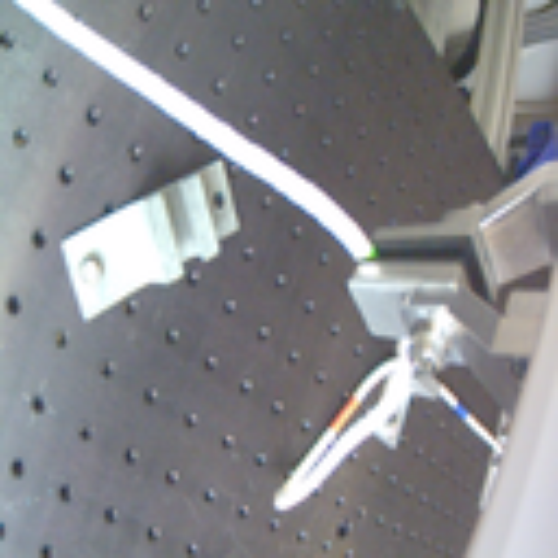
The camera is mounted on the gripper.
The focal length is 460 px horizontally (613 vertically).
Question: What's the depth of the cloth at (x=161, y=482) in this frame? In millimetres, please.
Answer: Not in this picture

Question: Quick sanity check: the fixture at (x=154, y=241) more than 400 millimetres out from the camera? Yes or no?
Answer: No

